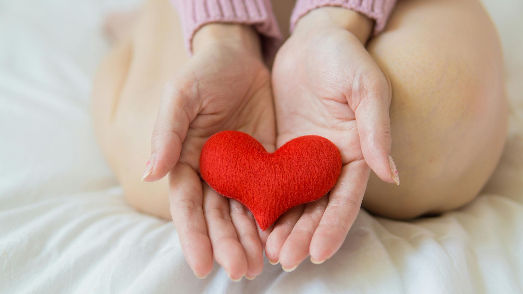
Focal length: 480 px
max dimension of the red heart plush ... 9.3 cm
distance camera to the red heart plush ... 32.1 cm
